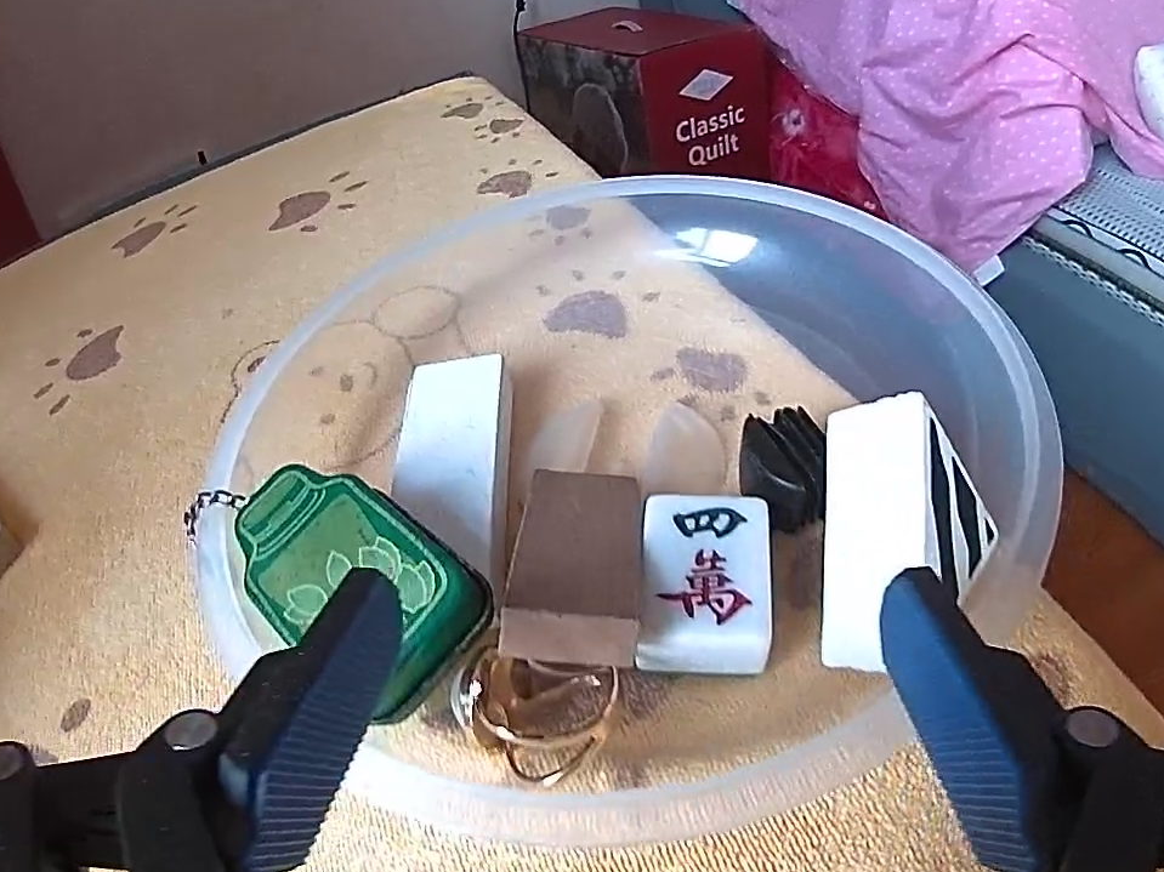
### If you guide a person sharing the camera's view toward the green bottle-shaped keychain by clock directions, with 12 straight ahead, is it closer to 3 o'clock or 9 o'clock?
9 o'clock.

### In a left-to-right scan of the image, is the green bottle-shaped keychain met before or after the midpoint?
Before.

